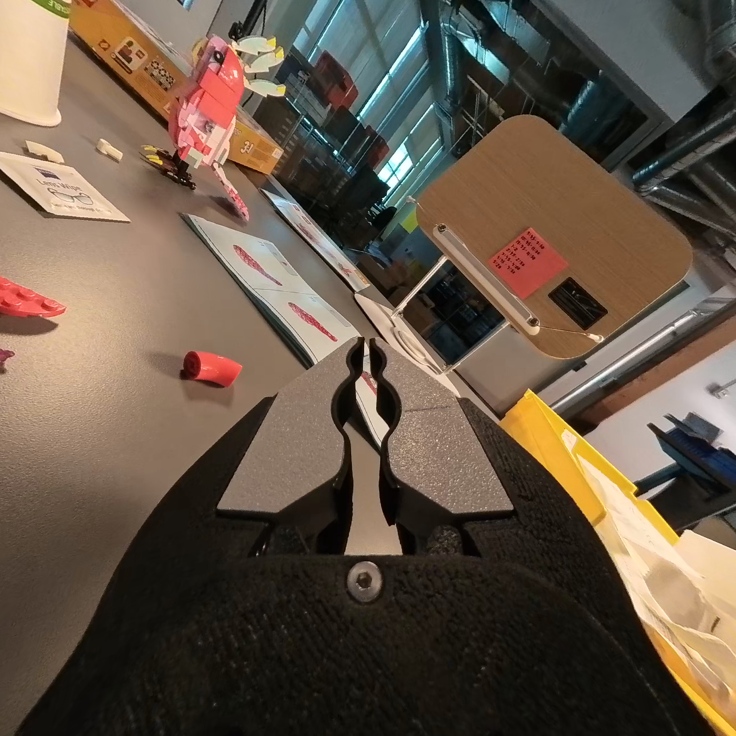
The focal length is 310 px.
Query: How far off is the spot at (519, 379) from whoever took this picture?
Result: Roughly 394.9 centimeters
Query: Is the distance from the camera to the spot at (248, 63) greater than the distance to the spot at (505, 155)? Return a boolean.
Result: False
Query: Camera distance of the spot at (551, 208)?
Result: Roughly 44.7 centimeters
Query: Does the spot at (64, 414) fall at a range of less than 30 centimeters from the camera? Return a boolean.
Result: True
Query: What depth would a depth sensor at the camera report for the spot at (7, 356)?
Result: Roughly 11.5 centimeters
